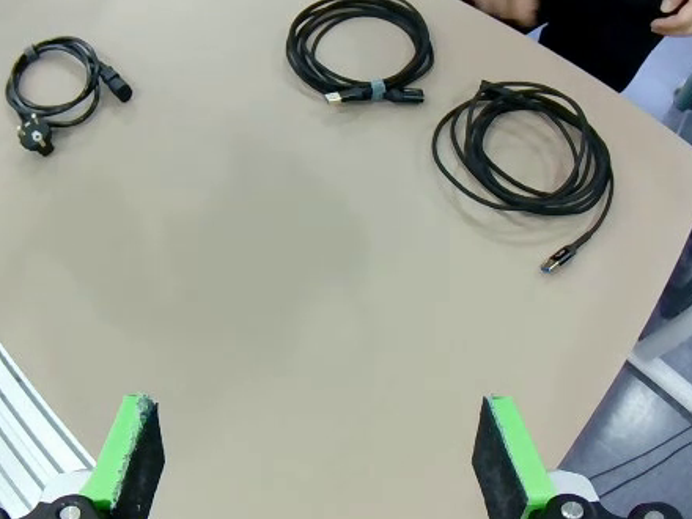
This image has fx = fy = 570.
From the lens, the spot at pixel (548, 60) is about 56.7 cm away.
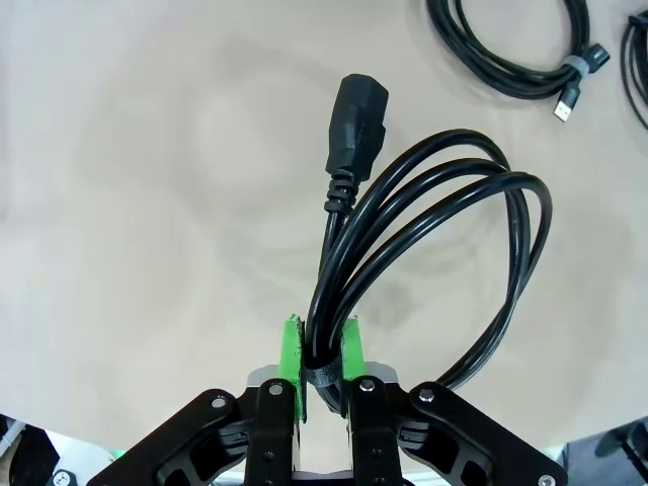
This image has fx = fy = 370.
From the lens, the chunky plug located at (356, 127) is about 13.9 cm away.
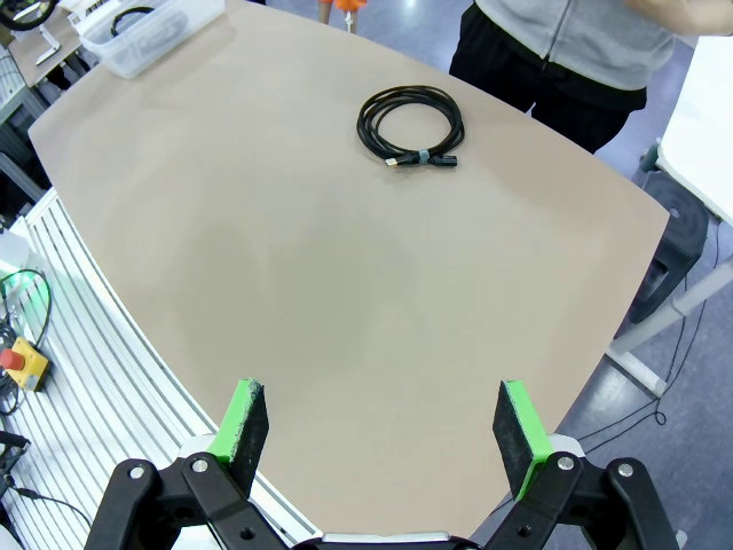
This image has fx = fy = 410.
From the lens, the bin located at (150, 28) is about 65.1 cm away.
